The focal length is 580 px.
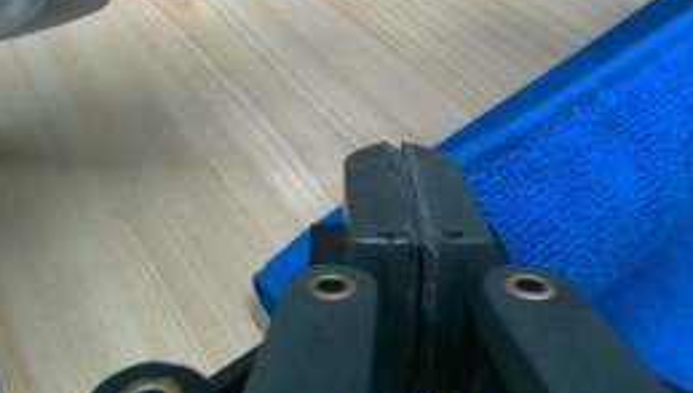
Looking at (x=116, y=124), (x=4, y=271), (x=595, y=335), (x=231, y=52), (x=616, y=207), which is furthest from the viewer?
(x=231, y=52)

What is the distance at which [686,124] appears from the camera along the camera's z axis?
7.02 inches

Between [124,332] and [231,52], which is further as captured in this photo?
[231,52]

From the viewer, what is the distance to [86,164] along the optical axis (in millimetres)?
221

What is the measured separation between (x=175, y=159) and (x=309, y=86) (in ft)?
0.208

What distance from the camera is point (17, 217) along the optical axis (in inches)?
8.12

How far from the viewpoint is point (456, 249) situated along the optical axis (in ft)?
0.254

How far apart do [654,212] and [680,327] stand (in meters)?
0.036

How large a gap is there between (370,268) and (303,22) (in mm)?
214

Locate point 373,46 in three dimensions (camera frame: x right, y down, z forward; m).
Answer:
(0.012, -0.068, 0.259)

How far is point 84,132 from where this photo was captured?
0.756 feet

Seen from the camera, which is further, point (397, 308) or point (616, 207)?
point (616, 207)

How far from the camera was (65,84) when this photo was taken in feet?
0.814

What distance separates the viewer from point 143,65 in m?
0.254

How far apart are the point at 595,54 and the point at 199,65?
0.172 metres

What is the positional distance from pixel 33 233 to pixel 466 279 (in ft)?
0.577

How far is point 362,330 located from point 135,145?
0.187 meters

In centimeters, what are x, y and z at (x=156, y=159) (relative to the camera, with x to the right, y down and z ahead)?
(-7.3, -1.5, 22.1)

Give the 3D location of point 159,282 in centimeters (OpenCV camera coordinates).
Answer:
(-6.1, 2.8, 19.0)

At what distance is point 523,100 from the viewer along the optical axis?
231 mm

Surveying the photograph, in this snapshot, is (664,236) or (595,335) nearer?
(595,335)

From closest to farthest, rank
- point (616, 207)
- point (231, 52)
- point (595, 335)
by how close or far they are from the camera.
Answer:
point (595, 335) → point (616, 207) → point (231, 52)

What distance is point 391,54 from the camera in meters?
0.255
